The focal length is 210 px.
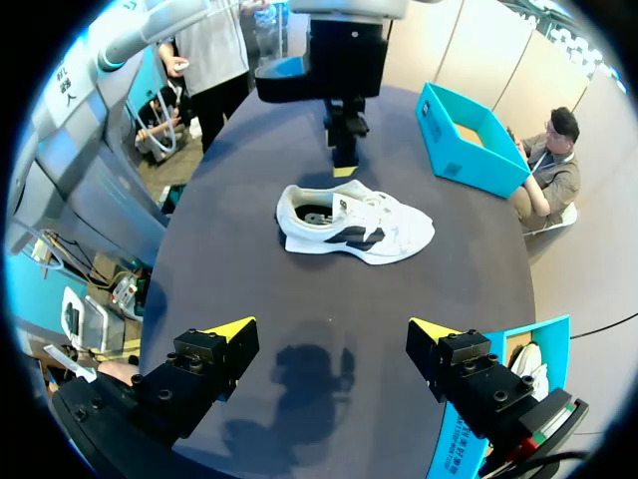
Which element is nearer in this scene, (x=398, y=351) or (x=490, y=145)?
(x=398, y=351)

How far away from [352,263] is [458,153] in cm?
37.4

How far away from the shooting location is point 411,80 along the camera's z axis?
1.485 meters

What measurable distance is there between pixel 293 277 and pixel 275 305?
5.9 centimetres

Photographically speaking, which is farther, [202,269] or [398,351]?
[202,269]

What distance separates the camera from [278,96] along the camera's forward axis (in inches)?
5.62

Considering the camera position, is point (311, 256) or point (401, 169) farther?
point (401, 169)

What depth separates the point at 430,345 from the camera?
8.5cm

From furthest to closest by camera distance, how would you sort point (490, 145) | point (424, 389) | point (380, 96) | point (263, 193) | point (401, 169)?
point (380, 96)
point (490, 145)
point (401, 169)
point (263, 193)
point (424, 389)

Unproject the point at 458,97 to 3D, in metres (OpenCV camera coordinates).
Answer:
(0.468, -0.554, 0.534)

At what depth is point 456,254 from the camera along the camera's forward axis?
0.407m

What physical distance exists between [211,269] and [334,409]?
33.9cm

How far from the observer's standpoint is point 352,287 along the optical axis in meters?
0.366

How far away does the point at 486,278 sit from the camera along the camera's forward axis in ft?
1.279

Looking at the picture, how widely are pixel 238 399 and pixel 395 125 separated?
32.04 inches

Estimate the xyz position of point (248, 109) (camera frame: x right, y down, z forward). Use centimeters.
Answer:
(-29.3, -47.3, 57.6)

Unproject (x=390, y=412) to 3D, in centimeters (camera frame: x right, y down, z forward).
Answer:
(10.2, 29.6, 27.5)

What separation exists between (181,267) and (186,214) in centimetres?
13.2

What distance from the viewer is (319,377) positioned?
0.299m

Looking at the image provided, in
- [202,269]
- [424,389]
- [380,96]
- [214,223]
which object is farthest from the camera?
[380,96]

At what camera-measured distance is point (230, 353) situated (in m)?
0.076

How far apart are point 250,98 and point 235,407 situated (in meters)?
0.930

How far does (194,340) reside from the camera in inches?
2.61
